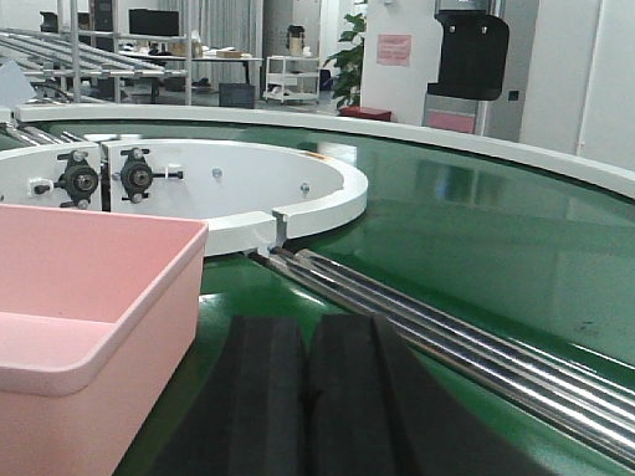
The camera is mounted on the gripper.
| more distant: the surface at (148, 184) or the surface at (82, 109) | the surface at (82, 109) |
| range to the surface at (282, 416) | 8.7 cm |
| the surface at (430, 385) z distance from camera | 9.7 cm |
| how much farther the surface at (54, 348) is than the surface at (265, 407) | 40.3 cm |
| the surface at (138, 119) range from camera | 163.4 cm |
